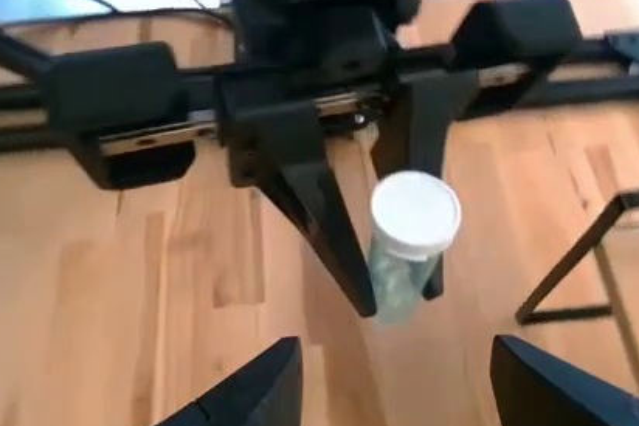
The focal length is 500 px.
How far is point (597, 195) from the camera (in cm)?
47.0
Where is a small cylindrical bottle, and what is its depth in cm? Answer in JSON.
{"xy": [414, 202], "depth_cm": 14.4}
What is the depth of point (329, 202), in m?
0.180
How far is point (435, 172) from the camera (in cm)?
20.5
